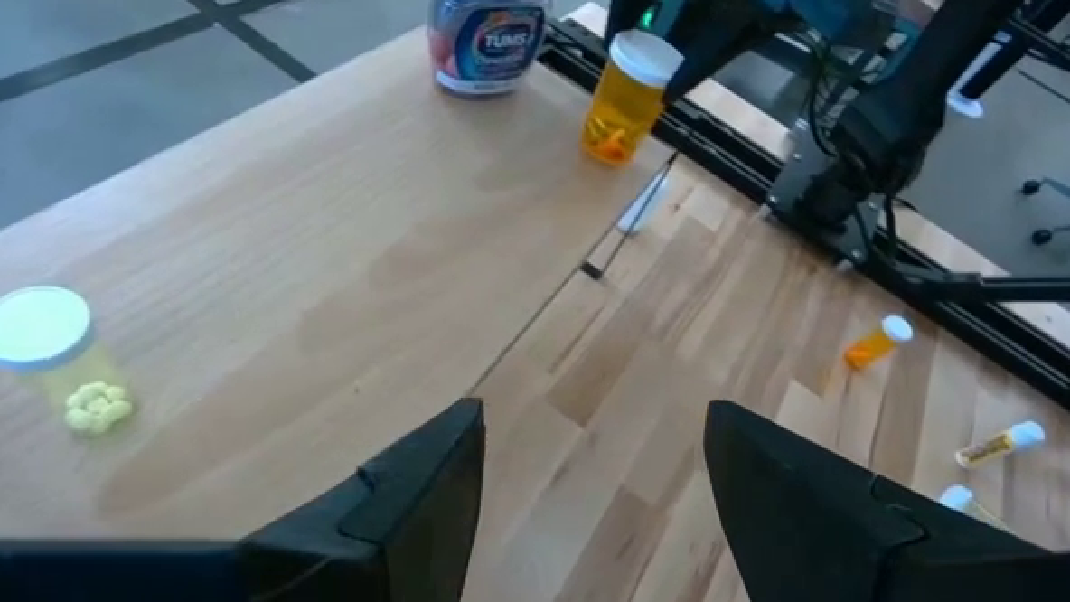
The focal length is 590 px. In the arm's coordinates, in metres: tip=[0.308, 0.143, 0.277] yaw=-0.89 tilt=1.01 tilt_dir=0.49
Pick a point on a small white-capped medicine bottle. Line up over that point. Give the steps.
Small white-capped medicine bottle: at (33, 328)
Going straight down, the gripper lands at: (472, 591)
Error right in the image ≈ -0.143 m
Error up in the image ≈ 0.049 m
Image right, in the arm's axes = (cos(yaw), sin(yaw)) = (cos(-0.89), sin(-0.89)) = (0.629, -0.777)
Image up, in the arm's axes = (-sin(yaw), cos(yaw)) = (0.777, 0.629)
Move = error right × image right + error up × image up = -0.143 × (0.629, -0.777) + 0.049 × (0.777, 0.629) = (-0.052, 0.142) m
New position = tip + move = (0.308, 0.143) + (-0.052, 0.142) = (0.256, 0.285) m
Distance to move = √((-0.052)² + 0.142²) = 0.151 m
Lined up before the move (within 0.02 m)? 0.151 ≥ 0.02, so no
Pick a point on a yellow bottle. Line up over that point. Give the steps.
Yellow bottle: at (644, 62)
Going straight down, the gripper lands at: (472, 591)
Error right in the image ≈ 0.064 m
Error up in the image ≈ 0.275 m
Image right, in the arm's axes = (cos(yaw), sin(yaw)) = (cos(-0.89), sin(-0.89)) = (0.629, -0.777)
Image up, in the arm's axes = (-sin(yaw), cos(yaw)) = (0.777, 0.629)
Move = error right × image right + error up × image up = 0.064 × (0.629, -0.777) + 0.275 × (0.777, 0.629) = (0.254, 0.123) m
New position = tip + move = (0.308, 0.143) + (0.254, 0.123) = (0.562, 0.266) m
Distance to move = √(0.254² + 0.123²) = 0.282 m
Lined up before the move (within 0.02 m)? 0.282 ≥ 0.02, so no
